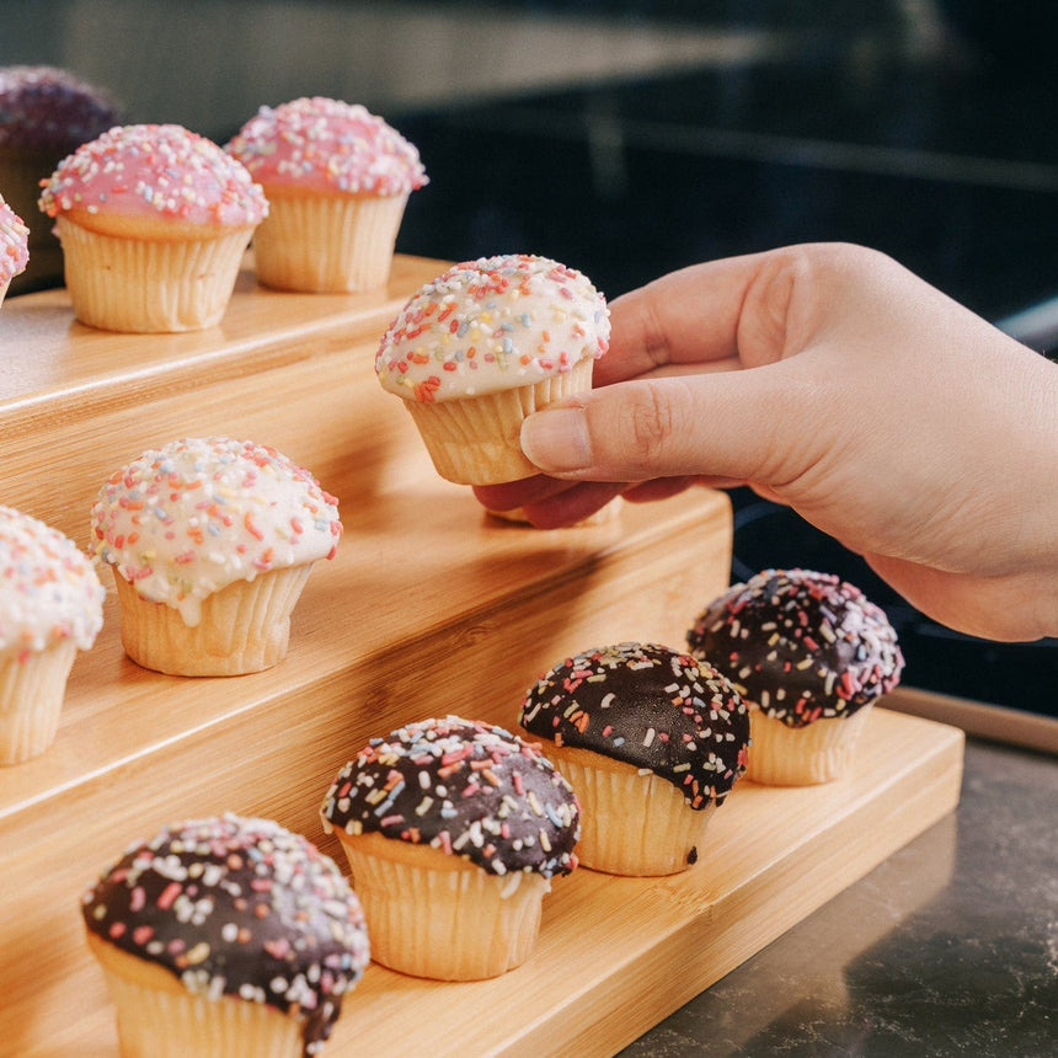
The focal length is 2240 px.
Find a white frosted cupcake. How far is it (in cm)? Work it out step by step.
Location: (210, 552)
Opposite edges: (161, 671), (257, 444)
Span in the image = √((257 - 161)² + (671 - 444)²) = 246 px
Actual span ≈ 4.6 cm
Distance = focal length · actual span / span in the image = 2240 · 4.6 / 246 = 41.9 cm
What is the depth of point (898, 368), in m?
0.449
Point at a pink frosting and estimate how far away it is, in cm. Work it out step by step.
Location: (156, 178)
Opposite edges: (55, 171), (262, 191)
Span in the image = √((262 - 55)² + (191 - 171)²) = 208 px
Actual span ≈ 4.4 cm
Distance = focal length · actual span / span in the image = 2240 · 4.4 / 208 = 47.4 cm
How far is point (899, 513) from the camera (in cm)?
45.4
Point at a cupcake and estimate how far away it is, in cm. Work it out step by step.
Location: (453, 844)
Opposite edges: (438, 721), (468, 979)
Span in the image = √((468 - 438)² + (979 - 721)²) = 260 px
Actual span ≈ 4.7 cm
Distance = focal length · actual span / span in the image = 2240 · 4.7 / 260 = 40.5 cm
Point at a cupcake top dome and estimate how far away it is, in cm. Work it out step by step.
Location: (460, 797)
Opposite edges: (340, 773), (578, 822)
Span in the image = √((578 - 340)² + (822 - 773)²) = 243 px
Actual span ≈ 4.4 cm
Distance = focal length · actual span / span in the image = 2240 · 4.4 / 243 = 40.6 cm
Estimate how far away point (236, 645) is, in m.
0.427
